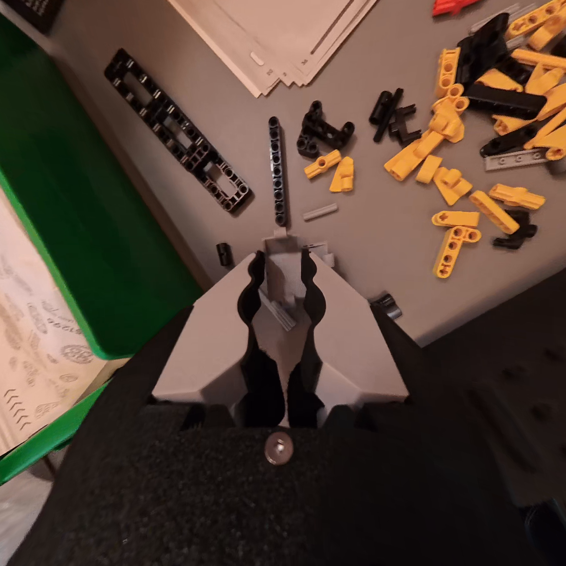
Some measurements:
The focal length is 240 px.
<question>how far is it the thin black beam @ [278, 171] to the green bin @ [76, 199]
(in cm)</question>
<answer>11.4</answer>
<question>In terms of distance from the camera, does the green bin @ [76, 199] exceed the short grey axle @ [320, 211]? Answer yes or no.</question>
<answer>no</answer>
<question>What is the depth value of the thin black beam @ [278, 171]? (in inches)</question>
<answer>6.4</answer>
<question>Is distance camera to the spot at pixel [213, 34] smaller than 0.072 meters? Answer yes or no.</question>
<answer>no</answer>
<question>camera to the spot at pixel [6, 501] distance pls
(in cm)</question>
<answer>18.1</answer>
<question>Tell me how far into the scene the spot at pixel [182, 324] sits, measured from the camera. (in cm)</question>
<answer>8.6</answer>
